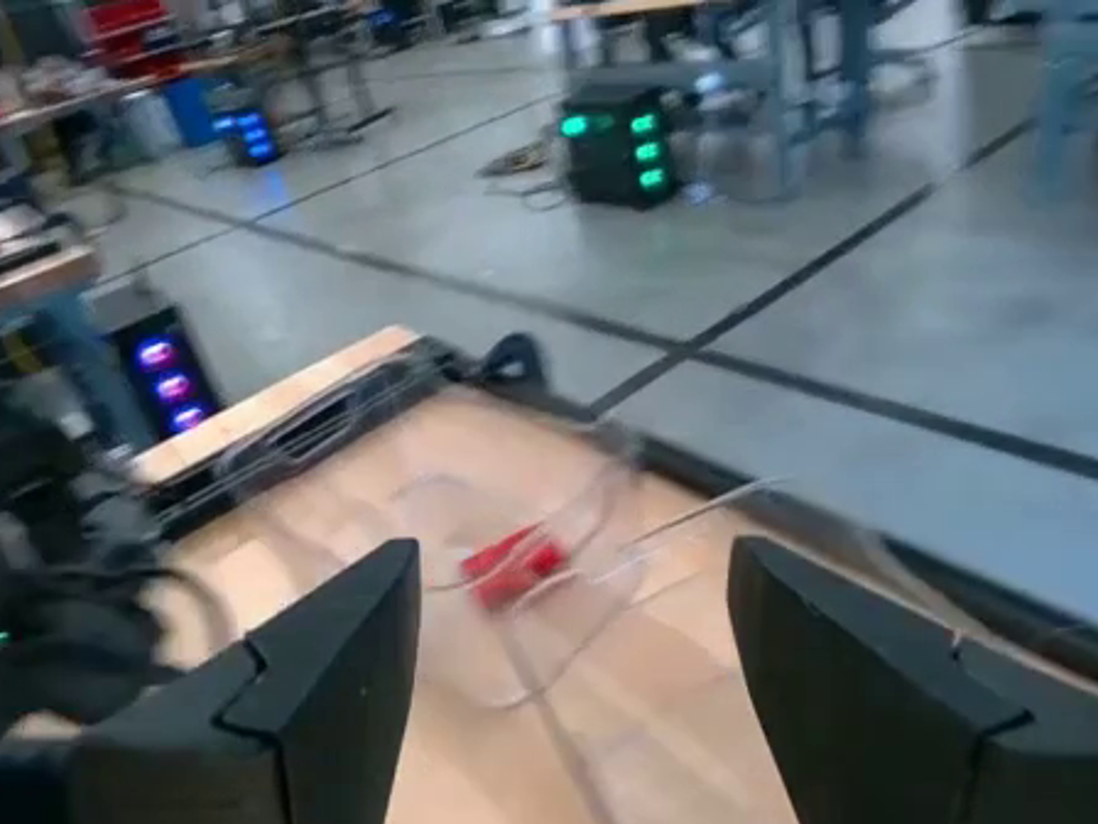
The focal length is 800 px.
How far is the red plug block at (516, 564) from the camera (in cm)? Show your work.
True size ≈ 6.1 cm
Endpoints: (473, 588), (555, 544)
Size in the image = √((555 − 473)² + (588 − 544)²) = 93 px
Distance = focal length × true size ÷ size in the image = 800 × 6.1 ÷ 93 = 52.5 cm
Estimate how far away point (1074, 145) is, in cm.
312.7
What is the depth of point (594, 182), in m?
3.763
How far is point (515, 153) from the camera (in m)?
4.833
